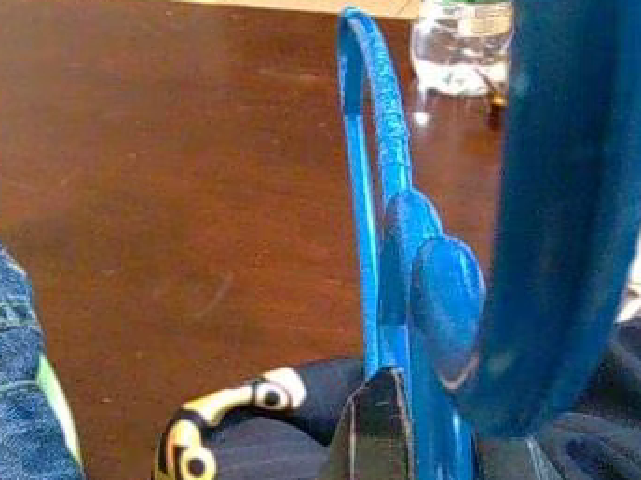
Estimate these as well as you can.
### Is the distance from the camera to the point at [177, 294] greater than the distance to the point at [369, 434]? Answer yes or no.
Yes.

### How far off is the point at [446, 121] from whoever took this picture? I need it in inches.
20.8 in or so.

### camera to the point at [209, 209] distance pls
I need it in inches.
It's roughly 17.7 in from the lens.

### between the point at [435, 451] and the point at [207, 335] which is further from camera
Looks like the point at [207, 335].

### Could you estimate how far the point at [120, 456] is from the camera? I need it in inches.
12.1 in.

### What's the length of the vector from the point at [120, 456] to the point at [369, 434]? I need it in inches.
My estimate is 9.8 in.

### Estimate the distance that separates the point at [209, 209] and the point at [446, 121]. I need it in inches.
Approximately 7.1 in.

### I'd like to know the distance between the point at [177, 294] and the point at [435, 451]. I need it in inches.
Just about 12.5 in.

